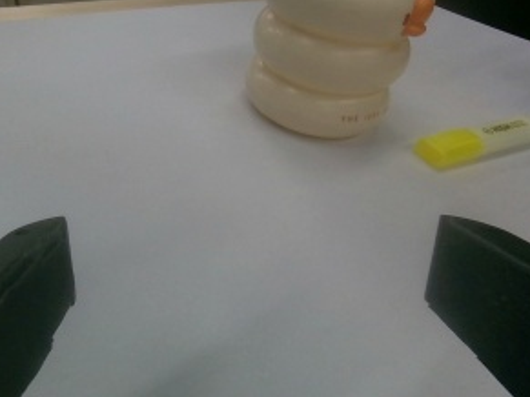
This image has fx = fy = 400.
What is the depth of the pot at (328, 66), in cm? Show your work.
True size ≈ 9.7 cm
Edge pixels: (252, 63), (407, 63)
Apparent size = 407 - 252 = 155 px
Distance = focal length × true size / apparent size = 400 × 9.7 / 155 = 25.0 cm
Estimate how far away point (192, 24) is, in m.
0.396
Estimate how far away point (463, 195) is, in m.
0.243
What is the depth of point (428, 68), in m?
0.388
